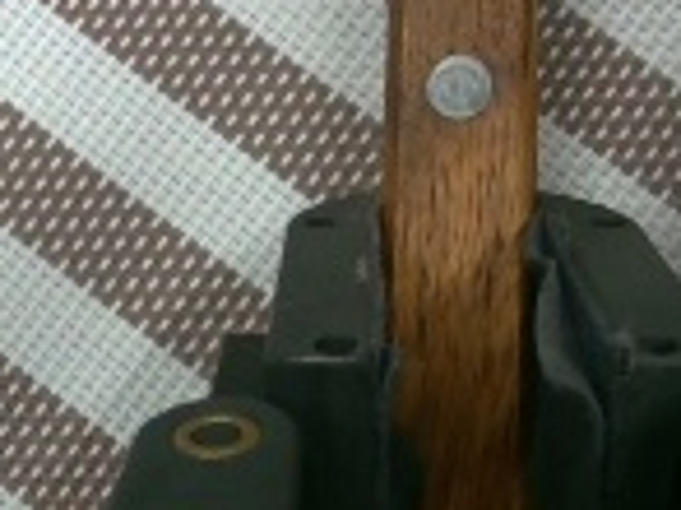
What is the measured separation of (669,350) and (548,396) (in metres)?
0.011

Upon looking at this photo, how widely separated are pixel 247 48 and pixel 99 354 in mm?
38

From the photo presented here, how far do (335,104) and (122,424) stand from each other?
0.042m

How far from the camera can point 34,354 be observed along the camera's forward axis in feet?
0.369

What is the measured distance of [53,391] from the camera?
0.366 ft

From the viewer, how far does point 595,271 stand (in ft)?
0.281

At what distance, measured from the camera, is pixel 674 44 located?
0.362 feet

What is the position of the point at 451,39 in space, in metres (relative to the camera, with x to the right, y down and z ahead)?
(0.010, -0.020, 0.093)

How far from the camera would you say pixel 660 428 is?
0.075 m

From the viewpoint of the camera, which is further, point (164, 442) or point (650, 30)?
point (650, 30)

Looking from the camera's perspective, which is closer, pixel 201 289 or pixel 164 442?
pixel 164 442

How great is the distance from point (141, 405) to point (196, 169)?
2.7 cm

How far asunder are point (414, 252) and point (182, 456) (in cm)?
3.1

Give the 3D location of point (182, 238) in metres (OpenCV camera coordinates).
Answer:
(-0.017, -0.002, 0.112)

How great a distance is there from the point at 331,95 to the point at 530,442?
4.5cm

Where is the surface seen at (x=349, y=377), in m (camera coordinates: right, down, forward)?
(0.001, 0.009, 0.075)

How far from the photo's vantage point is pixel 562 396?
0.264 ft

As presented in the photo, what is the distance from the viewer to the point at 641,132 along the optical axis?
10.9 centimetres

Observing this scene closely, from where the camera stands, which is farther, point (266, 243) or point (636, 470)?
point (266, 243)

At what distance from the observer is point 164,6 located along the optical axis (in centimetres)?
11.6

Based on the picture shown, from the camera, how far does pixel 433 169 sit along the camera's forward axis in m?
0.092
